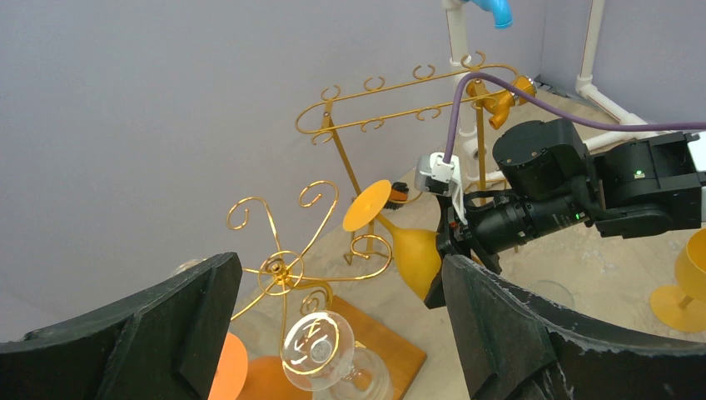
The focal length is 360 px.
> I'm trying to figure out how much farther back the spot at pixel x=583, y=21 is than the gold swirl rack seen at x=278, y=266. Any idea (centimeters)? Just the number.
42.1
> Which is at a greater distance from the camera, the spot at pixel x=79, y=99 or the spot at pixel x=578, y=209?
spot at pixel x=79, y=99
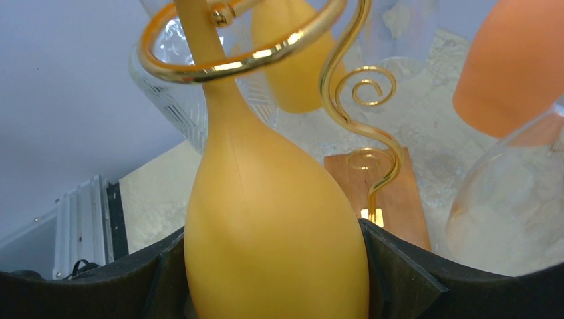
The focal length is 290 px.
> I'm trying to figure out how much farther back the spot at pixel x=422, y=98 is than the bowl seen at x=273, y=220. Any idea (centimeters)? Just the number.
40.2
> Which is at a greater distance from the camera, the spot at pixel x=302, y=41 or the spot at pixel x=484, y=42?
spot at pixel x=484, y=42
